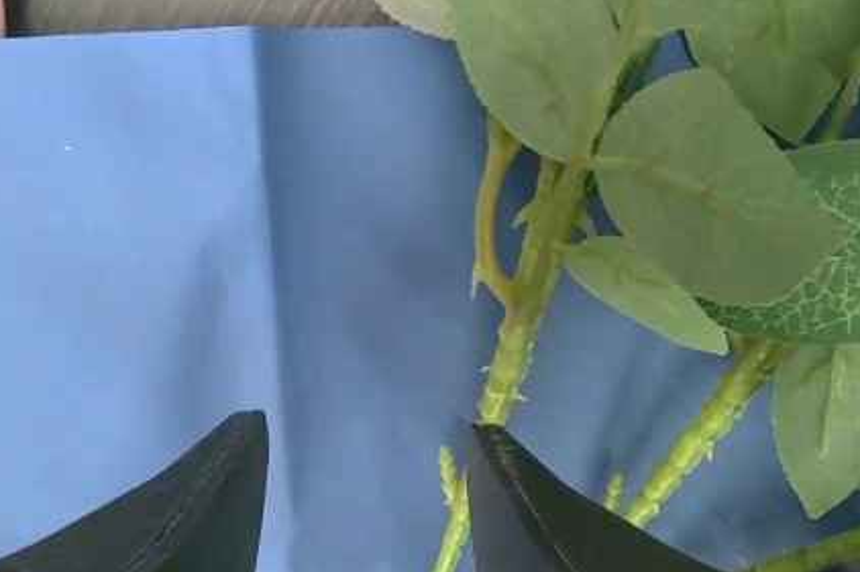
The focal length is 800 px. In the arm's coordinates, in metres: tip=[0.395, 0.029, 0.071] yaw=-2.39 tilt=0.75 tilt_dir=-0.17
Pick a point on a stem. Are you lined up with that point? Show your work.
Stem: at (748, 375)
Spot straight below the gripper: (469, 370)
Error right in the picture ~ 0.062 m
Error up in the picture ~ 0.015 m
Picture right, in the arm's axes = (cos(yaw), sin(yaw)) = (cos(-2.39), sin(-2.39)) = (-0.731, -0.683)
Picture up, in the arm's axes = (-sin(yaw), cos(yaw)) = (0.683, -0.731)
Move = error right * picture right + error up * picture up = 0.062 * (-0.731, -0.683) + 0.015 * (0.683, -0.731) = (-0.035, -0.053) m
Target = tip + move = (0.395, 0.029) + (-0.035, -0.053) = (0.360, -0.024) m
Length of the move = sqrt((-0.035)**2 + (-0.053)**2) = 0.064 m
Lined up (within 0.02 m)? 0.064 >= 0.02, so no
